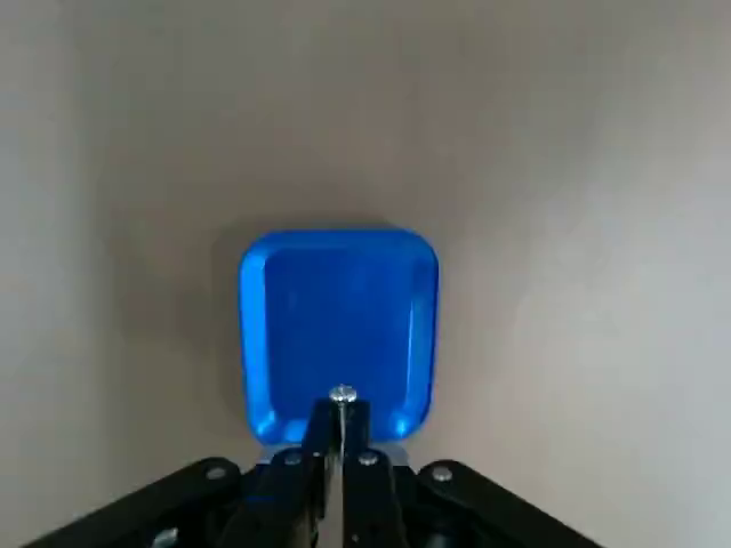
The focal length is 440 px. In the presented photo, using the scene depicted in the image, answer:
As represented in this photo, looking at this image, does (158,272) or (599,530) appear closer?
(158,272)

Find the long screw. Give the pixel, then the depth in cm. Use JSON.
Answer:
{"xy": [340, 397], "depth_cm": 14.9}

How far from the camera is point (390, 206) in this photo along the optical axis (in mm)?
199

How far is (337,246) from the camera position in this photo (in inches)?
7.61

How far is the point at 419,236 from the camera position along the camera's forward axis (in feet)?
0.66

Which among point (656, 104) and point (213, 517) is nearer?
point (213, 517)

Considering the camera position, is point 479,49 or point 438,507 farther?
point 479,49

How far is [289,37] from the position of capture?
0.570 feet

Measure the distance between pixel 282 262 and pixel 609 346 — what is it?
0.594 ft

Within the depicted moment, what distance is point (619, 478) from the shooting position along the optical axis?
268 mm

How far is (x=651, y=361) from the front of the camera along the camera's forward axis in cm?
24.8

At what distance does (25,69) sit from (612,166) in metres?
0.25

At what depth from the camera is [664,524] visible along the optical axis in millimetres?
284

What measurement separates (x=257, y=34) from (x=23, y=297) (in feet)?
0.47

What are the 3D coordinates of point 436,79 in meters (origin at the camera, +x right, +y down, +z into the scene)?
(0.029, -0.086, 0.188)

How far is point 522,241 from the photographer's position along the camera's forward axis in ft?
0.70

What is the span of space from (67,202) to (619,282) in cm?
26.0

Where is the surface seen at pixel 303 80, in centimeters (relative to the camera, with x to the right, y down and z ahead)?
(-2.6, -8.1, 17.9)
